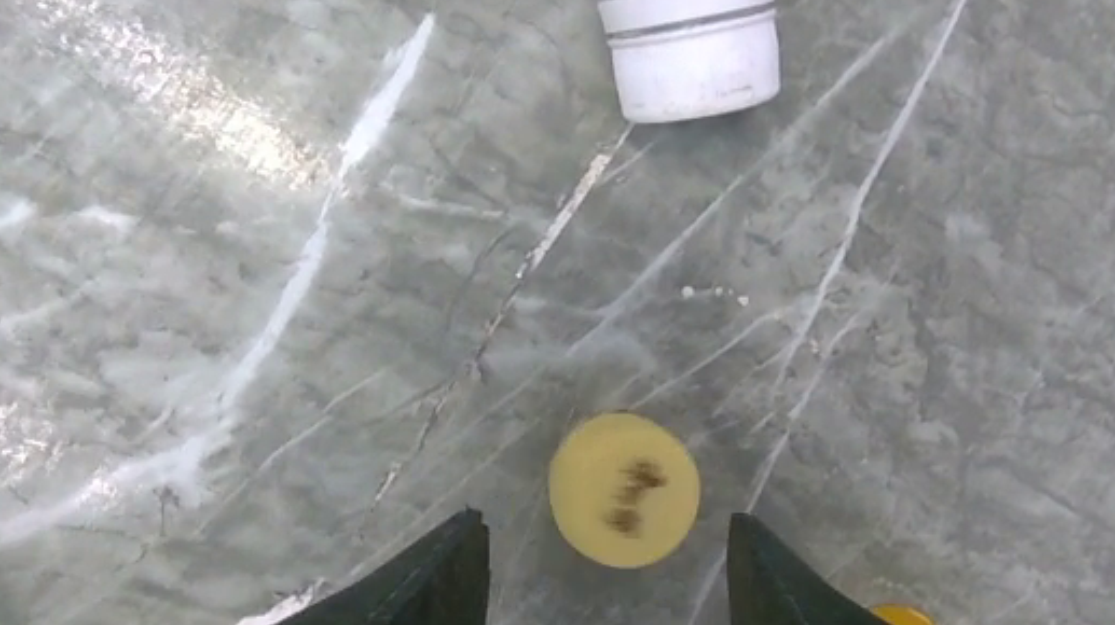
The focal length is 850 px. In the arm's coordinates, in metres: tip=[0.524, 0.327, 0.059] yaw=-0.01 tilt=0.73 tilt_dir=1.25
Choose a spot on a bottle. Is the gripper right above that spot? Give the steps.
Bottle: at (689, 1)
Spot straight below the gripper: (574, 489)
Error right in the picture ≈ 0.015 m
Error up in the picture ≈ 0.088 m
Picture right, in the arm's axes = (cos(yaw), sin(yaw)) = (cos(-0.01), sin(-0.01)) = (1.000, -0.010)
Picture up, in the arm's axes = (-sin(yaw), cos(yaw)) = (0.010, 1.000)
Move = error right * picture right + error up * picture up = 0.015 * (1.000, -0.010) + 0.088 * (0.010, 1.000) = (0.016, 0.088) m
Target = tip + move = (0.524, 0.327) + (0.016, 0.088) = (0.540, 0.415) m
Distance to move = sqrt(0.016^2 + 0.088^2) = 0.089 m
Lined up (within 0.02 m)? 0.089 >= 0.02, so no
